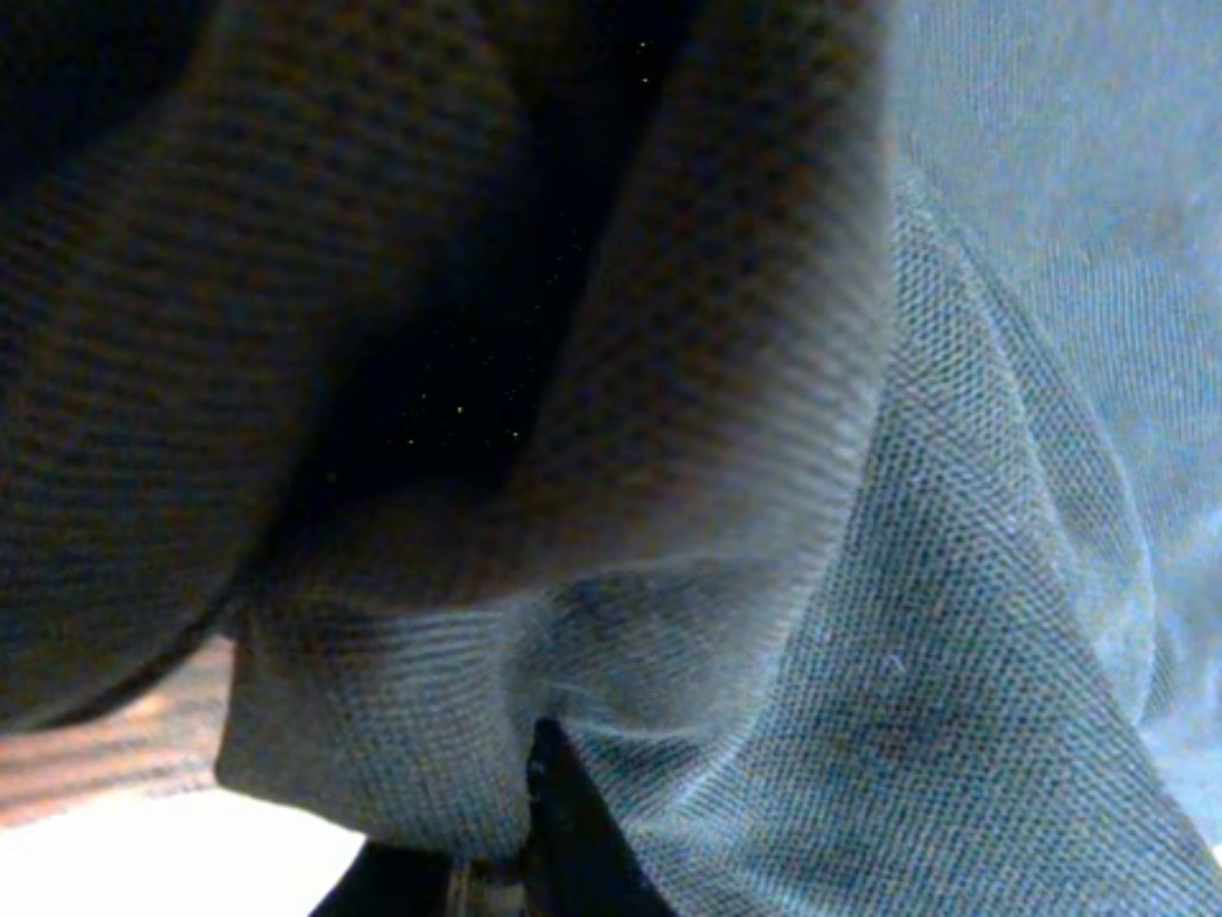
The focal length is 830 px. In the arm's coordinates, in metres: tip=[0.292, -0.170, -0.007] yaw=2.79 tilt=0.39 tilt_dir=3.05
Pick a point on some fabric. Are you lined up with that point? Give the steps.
Fabric: at (665, 368)
Spot straight below the gripper: (485, 736)
Gap right in the picture ≈ 0.009 m
Gap up in the picture ≈ 0.049 m
Picture right, in the arm's axes = (cos(yaw), sin(yaw)) = (cos(2.79), sin(2.79)) = (-0.939, 0.344)
Picture up, in the arm's axes = (-sin(yaw), cos(yaw)) = (-0.344, -0.939)
Move = gap right × picture right + gap up × picture up = 0.009 × (-0.939, 0.344) + 0.049 × (-0.344, -0.939) = (-0.025, -0.043) m
Goal = tip + move = (0.292, -0.170) + (-0.025, -0.043) = (0.267, -0.213) m
Distance to move = √((-0.025)² + (-0.043)²) = 0.050 m
Lined up (within 0.02 m)? 0.050 ≥ 0.02, so no
